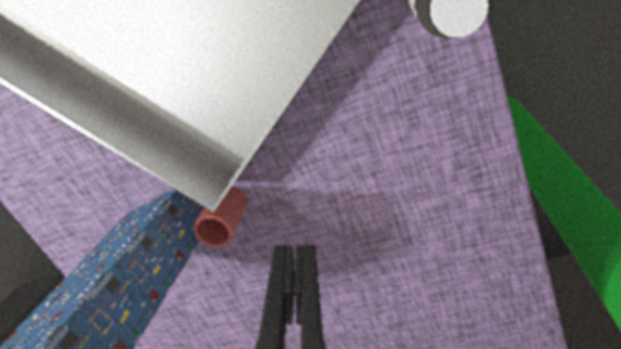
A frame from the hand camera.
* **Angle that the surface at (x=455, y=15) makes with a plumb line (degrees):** 90
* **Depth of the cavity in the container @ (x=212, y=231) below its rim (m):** 0.05
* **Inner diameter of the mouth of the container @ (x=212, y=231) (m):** 0.03
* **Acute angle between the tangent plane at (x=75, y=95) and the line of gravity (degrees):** 1
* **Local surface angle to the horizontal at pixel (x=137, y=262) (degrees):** 90
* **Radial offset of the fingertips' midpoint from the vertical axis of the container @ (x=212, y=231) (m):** 0.20
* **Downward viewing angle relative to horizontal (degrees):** 60
